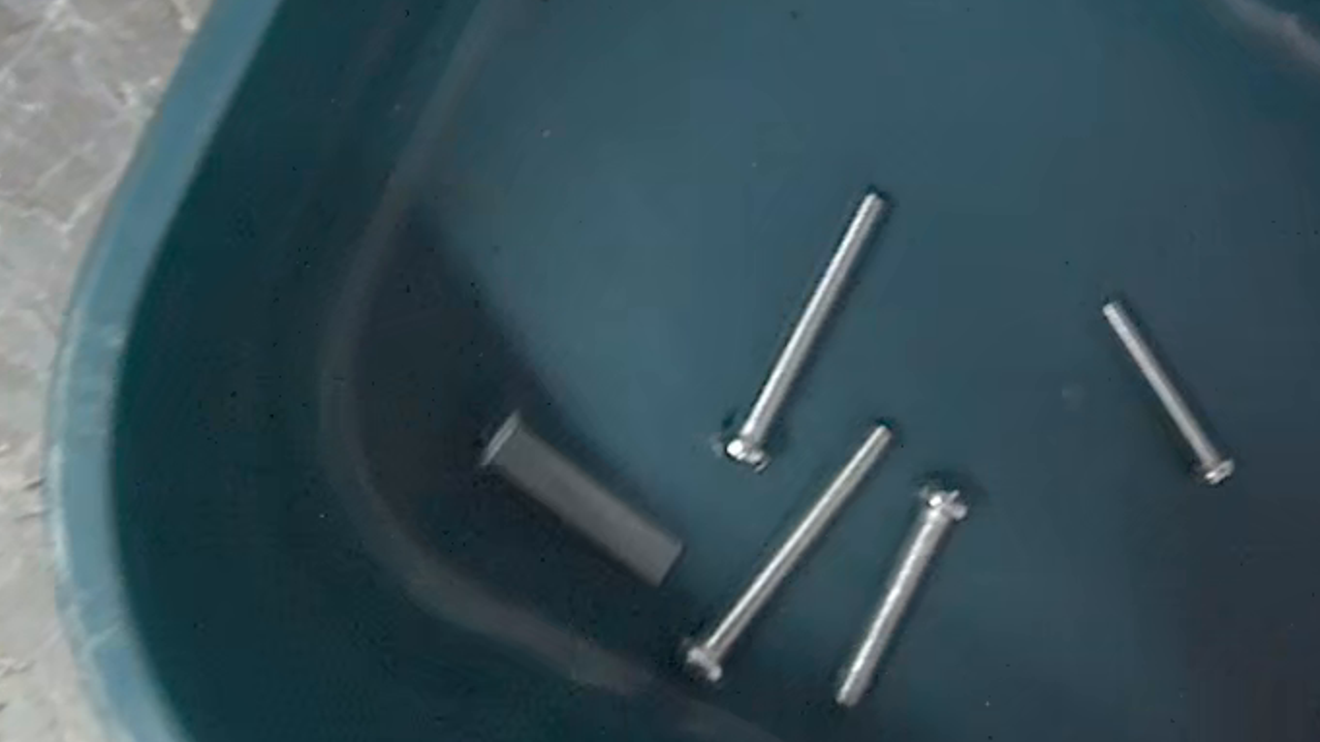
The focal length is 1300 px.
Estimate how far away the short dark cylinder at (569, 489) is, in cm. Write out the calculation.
Real size ≈ 3.2 cm
Edges: (491, 434), (675, 563)
Size in pixels = sqrt((675 - 491)^2 + (563 - 434)^2) = 225 px
Distance from the camera = focal length * real size / size in pixels = 1300 * 3.2 / 225 = 18.5 cm
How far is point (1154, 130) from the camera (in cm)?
21.9
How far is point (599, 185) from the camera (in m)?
0.194
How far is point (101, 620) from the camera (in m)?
0.118
